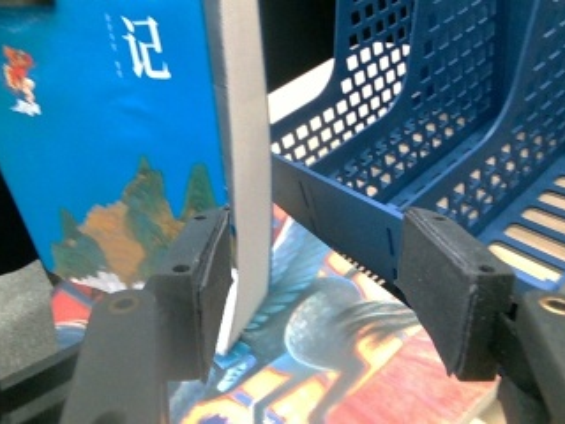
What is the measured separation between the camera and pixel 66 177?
0.222 m

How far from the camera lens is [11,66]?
199 millimetres

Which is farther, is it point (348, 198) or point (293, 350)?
point (348, 198)

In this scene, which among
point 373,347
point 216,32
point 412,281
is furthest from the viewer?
point 373,347

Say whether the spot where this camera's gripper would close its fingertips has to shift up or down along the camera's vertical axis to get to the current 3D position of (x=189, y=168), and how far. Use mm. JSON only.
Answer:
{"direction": "up", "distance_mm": 29}

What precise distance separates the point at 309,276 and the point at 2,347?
1594 millimetres

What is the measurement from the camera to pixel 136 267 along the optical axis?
0.233 m

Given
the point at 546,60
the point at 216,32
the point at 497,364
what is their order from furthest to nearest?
the point at 546,60, the point at 216,32, the point at 497,364

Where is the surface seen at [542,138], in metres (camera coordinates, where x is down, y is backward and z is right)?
(-0.056, -0.293, 0.200)

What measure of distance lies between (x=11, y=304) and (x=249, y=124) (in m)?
1.789

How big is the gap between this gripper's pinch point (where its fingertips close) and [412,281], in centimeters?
3.0

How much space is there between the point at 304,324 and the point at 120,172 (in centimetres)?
12.6

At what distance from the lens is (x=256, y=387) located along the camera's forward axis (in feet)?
0.600

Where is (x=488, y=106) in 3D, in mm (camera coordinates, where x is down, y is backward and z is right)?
(-105, -380, 205)

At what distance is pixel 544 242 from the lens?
27.9cm

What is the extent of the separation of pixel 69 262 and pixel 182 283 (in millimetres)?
227

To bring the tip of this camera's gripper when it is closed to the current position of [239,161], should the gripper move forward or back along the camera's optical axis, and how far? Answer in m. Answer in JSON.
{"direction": "forward", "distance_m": 0.060}

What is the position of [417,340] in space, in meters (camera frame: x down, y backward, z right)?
(0.059, -0.175, 0.062)

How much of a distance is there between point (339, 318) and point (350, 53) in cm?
26.4

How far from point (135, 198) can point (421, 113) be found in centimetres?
24.6

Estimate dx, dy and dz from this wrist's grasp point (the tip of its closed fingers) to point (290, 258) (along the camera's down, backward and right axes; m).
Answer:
(0.020, -0.122, -0.004)

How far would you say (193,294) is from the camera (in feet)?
0.233

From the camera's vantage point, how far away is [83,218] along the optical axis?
9.15 inches

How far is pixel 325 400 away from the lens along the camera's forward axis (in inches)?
6.66

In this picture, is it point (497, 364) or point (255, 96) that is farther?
point (255, 96)

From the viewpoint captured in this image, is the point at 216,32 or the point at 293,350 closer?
the point at 216,32

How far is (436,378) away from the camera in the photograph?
160mm
